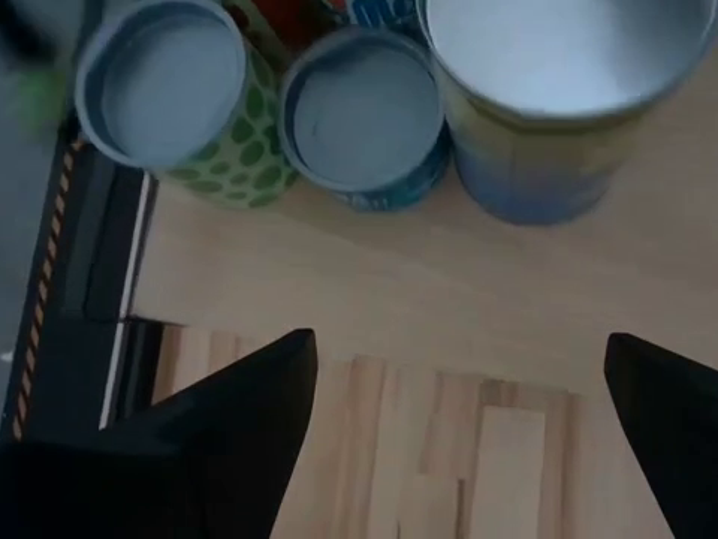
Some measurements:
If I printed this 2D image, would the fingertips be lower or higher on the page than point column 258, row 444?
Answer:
Higher
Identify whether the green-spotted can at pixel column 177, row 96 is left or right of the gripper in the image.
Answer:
Left
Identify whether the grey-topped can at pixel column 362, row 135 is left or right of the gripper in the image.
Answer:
Left
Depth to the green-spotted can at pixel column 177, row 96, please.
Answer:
6.8 in
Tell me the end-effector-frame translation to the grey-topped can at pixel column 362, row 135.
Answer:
1.4 in left, then 1.7 in up, then 3.7 in forward
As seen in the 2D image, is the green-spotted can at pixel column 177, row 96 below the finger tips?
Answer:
No
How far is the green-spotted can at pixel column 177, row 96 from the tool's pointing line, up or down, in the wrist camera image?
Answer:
2.2 in up
